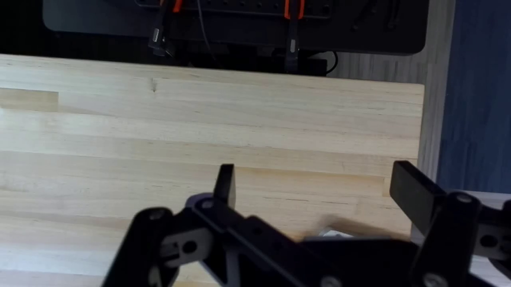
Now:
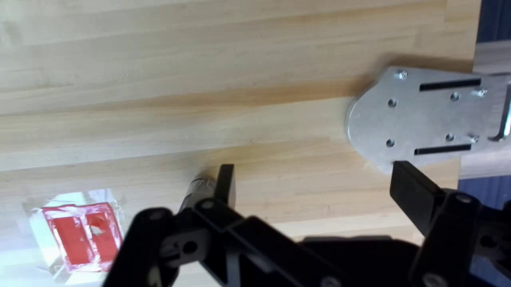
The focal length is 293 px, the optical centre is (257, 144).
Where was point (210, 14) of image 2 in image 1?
[161, 151]
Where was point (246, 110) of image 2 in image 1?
hidden
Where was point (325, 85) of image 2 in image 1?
hidden
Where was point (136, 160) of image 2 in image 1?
[55, 274]
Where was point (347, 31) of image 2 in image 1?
[282, 185]
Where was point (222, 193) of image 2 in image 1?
on the gripper
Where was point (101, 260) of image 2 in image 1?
out of view
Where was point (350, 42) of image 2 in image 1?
[284, 194]
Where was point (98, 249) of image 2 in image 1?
out of view
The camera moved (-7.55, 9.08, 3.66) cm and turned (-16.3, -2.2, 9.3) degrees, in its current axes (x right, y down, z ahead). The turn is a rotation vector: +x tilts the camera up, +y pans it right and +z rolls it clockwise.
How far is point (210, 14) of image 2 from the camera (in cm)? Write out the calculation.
Same point in image 1: (161, 151)
Lens distortion: small
Without the rotation = (161, 151) rotated by (16.3, 2.2, -9.3) degrees = (167, 82)
Shift in y = 82 - 14 = 68 px
Pixels from centre = 82 - 144 = -62 px
Depth = (focal length · move down - pixels from centre · move ahead) / shift = (293 · 9.08 - (-62) · 3.66) / 68 = (2660.44 - (-226.92)) / 68 = 2887.36 / 68 = 42.5 cm
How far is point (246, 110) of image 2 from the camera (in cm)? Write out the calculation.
Same point in image 1: hidden, so can't triangulate
Depth by eye ≈ 47.5 cm
